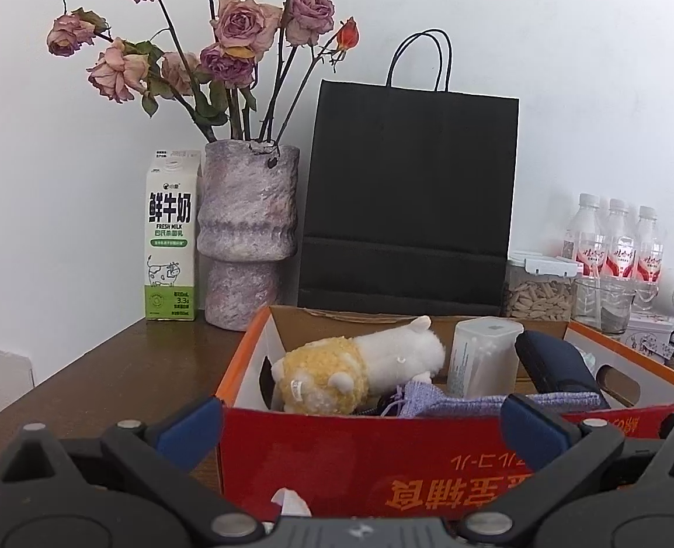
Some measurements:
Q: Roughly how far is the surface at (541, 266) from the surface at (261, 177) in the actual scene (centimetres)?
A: Roughly 36.6 centimetres in a straight line.
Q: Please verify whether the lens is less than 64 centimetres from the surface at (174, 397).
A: yes
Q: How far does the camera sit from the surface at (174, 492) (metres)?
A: It's 0.065 metres away.
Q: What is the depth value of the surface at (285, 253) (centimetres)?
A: Estimated at 55.0 centimetres.
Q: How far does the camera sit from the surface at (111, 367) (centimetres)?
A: Maybe 40.4 centimetres.
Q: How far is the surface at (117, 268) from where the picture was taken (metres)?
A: Maybe 0.672 metres.
